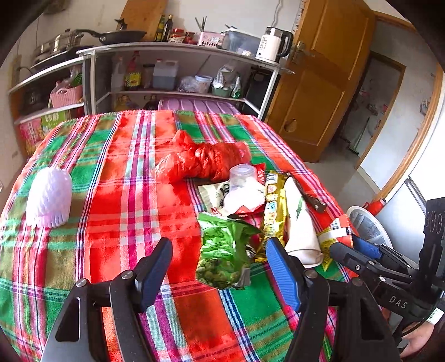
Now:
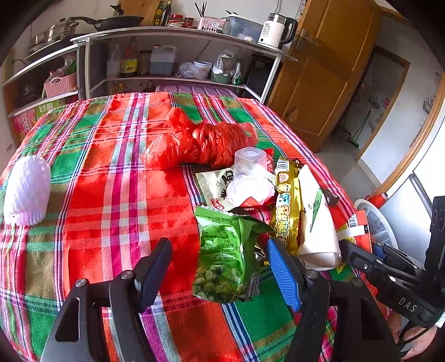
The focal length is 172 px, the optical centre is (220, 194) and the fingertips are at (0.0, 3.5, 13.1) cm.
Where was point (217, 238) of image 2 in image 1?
[215, 238]
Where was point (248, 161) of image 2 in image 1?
[241, 176]
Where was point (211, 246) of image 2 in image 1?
[211, 244]
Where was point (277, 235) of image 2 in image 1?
[266, 236]
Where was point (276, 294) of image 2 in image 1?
[266, 286]
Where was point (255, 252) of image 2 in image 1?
[247, 250]
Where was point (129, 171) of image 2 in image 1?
[141, 184]
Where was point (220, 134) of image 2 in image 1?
[218, 152]
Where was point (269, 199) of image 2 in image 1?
[260, 207]
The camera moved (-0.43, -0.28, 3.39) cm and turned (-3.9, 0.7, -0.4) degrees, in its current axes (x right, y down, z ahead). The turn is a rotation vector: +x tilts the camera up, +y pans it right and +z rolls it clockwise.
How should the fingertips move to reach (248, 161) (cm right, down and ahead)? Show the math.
Same point in image 1: (241, 176)
Lens distortion: small
Without the rotation = (241, 176) rotated by (3.9, -0.7, 0.4) degrees = (239, 164)
Disparity in x = 239 − 248 = -9 px, too small to triangulate
Estimated depth ≈ 14.2 cm
Right of the camera = (x − centre x) × depth ÷ focal length = (248 − 220) × 14.2 ÷ 172 = 2.3 cm
Down from the camera = (y − centre y) × depth ÷ focal length = (161 − 194) × 14.2 ÷ 172 = -2.7 cm
Offset = (right, down, depth) − fingertips = (2.3, -2.7, 14.2) − (0.0, 3.5, 13.1) = (2.3, -6.2, 1.1) cm
Between the fingers? no
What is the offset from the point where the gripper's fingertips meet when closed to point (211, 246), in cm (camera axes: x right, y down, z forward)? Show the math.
Same point in image 1: (211, 244)
Lens distortion: small
Without the rotation = (211, 244) rotated by (3.9, -0.7, 0.4) degrees = (209, 231)
Disparity in y = 231 − 246 = -15 px
Pixels from centre = 231 − 194 = 37 px
Depth = (focal length × move down − pixels from centre × move ahead) ÷ disparity = (172 × (-0.28) − 37 × 3.39) ÷ (-15) = (-48.16 − 125.43) ÷ (-15) = -173.59 ÷ (-15) = 11.6 cm
Right of the camera = (x − centre x) × depth ÷ focal length = (211 − 220) × 11.6 ÷ 172 = -0.6 cm
Down from the camera = (y − centre y) × depth ÷ focal length = (246 − 194) × 11.6 ÷ 172 = 3.5 cm
Offset = (right, down, depth) − fingertips = (-0.6, 3.5, 11.6) − (0.0, 3.5, 13.1) = (-0.6, 0.0, -1.5) cm
Between the fingers? yes
